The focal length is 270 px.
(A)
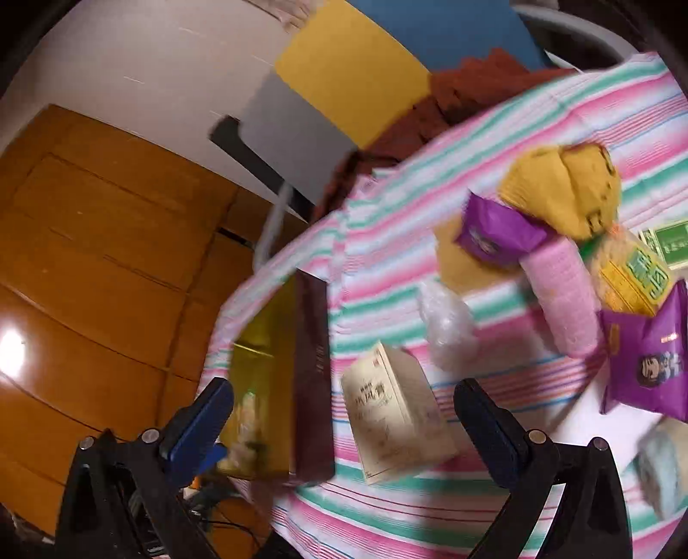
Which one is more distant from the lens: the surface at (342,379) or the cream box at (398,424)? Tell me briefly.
The surface at (342,379) lies farther out.

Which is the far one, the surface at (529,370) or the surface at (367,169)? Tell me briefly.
That's the surface at (367,169).

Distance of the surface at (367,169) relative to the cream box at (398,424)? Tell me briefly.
About 59.6 cm apart.

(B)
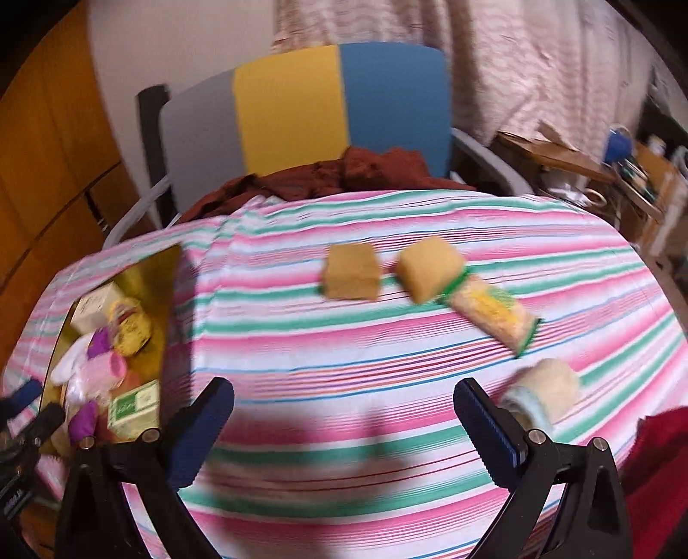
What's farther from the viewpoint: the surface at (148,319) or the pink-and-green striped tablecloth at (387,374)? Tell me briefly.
The surface at (148,319).

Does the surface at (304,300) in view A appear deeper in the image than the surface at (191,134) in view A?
No.

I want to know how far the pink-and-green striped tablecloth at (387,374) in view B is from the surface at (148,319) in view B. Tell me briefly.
I get 32.4 cm.

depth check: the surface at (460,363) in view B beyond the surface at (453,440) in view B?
Yes.

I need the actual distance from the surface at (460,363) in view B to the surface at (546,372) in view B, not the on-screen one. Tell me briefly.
Straight line: 8.4 cm.

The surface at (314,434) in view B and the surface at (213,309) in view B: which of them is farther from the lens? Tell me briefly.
The surface at (213,309) in view B is further away.

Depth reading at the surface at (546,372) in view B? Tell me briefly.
The depth is 16.6 cm.

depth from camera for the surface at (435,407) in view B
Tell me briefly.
About 20.3 cm from the camera.

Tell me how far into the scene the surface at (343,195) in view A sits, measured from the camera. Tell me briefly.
Estimated at 66.3 cm.

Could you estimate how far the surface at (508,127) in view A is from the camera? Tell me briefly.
The camera is 21.1 cm from the surface at (508,127) in view A.

